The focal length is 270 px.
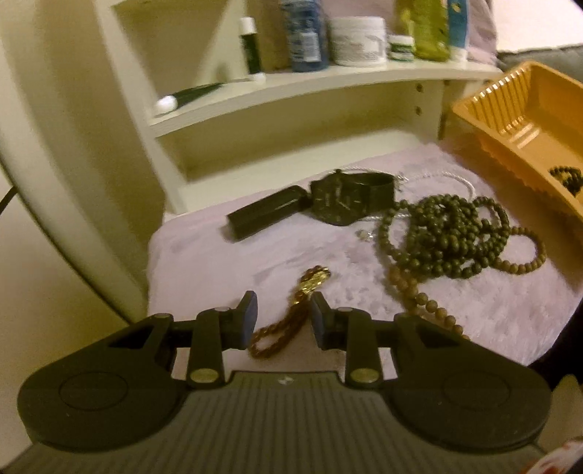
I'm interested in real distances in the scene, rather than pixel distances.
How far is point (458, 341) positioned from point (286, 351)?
10.2cm

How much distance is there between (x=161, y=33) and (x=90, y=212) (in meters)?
0.258

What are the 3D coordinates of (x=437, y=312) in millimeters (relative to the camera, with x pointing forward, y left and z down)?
(142, -86, 45)

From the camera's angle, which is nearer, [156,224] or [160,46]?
[160,46]

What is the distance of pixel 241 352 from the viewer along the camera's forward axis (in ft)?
0.501

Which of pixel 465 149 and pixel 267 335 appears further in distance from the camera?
pixel 465 149

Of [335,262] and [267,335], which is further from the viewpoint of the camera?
[335,262]

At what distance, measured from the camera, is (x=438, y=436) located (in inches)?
1.46

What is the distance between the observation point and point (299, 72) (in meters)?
0.242

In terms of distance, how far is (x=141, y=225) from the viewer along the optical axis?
1.262ft

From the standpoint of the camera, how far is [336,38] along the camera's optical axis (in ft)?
0.740

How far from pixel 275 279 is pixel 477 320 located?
0.139 m

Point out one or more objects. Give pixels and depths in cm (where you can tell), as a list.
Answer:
- cream shelf (329, 77): 21.9 cm
- gold charm (292, 314): 16.2 cm
- thin white chain (467, 183)
- black watch (343, 198): 20.5 cm
- black tube (266, 213): 21.6 cm

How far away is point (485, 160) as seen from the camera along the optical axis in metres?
0.250

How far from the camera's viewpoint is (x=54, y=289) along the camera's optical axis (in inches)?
9.98

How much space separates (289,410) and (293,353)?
0.338 feet

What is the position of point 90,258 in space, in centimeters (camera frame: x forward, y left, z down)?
(31.7, 28.7, 3.3)

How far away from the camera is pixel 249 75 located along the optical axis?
23.9 centimetres
